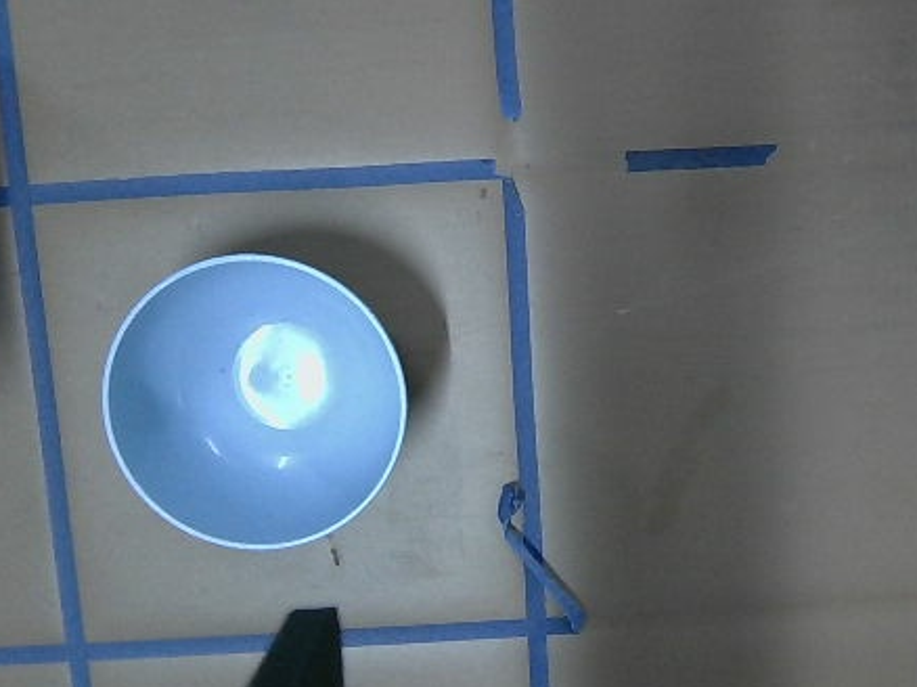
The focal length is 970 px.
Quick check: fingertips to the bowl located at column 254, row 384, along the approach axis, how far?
It's 321 mm.

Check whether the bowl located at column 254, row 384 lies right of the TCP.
no

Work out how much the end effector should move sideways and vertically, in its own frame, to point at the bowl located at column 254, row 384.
Shift 169 mm left and 35 mm down.

